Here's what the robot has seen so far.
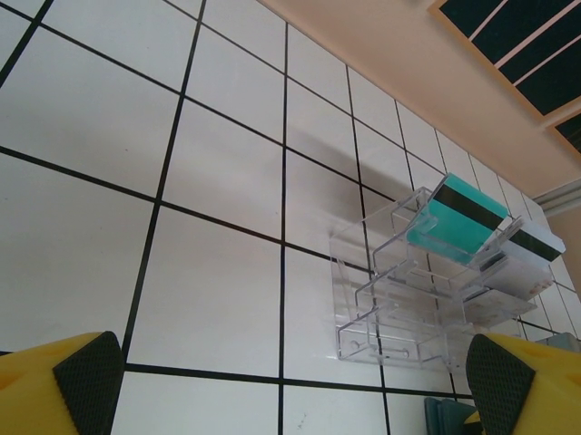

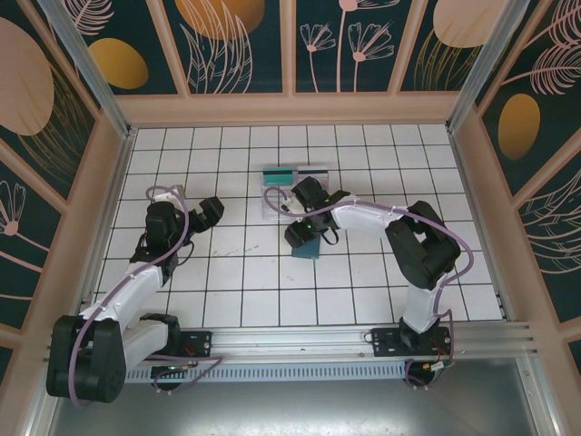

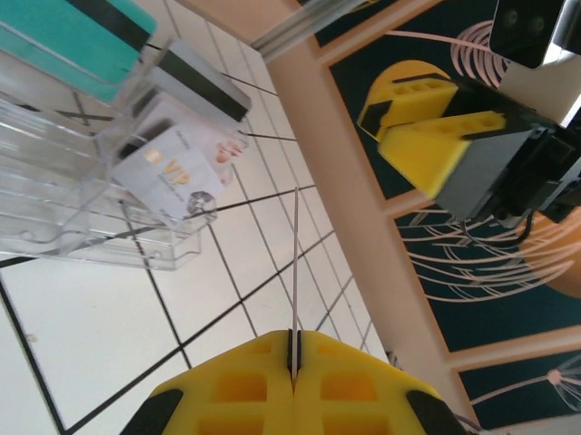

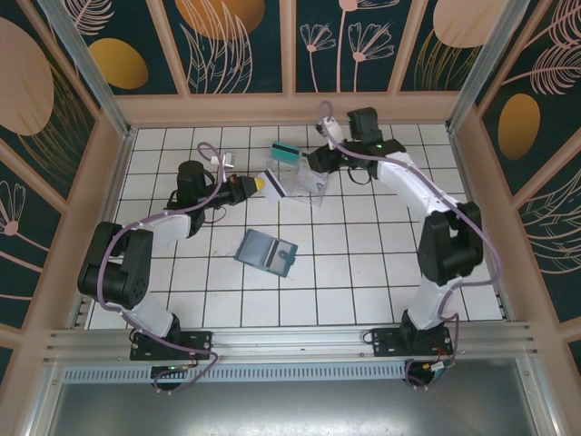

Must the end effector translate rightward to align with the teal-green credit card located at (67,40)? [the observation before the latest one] No.
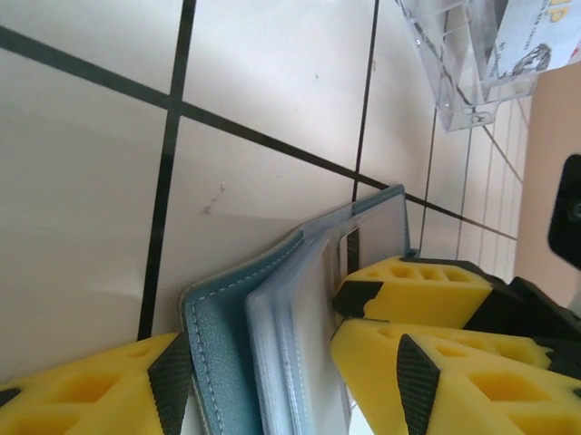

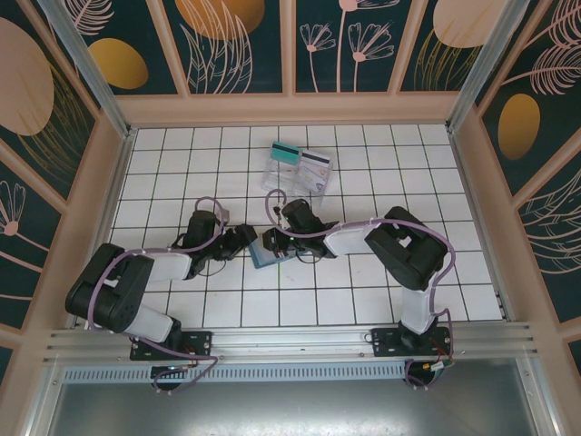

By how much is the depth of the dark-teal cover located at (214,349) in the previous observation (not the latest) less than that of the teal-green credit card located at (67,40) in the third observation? 80mm.
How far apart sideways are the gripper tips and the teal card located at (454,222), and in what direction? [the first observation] Right by 122mm.
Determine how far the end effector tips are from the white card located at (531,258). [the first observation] 315mm.
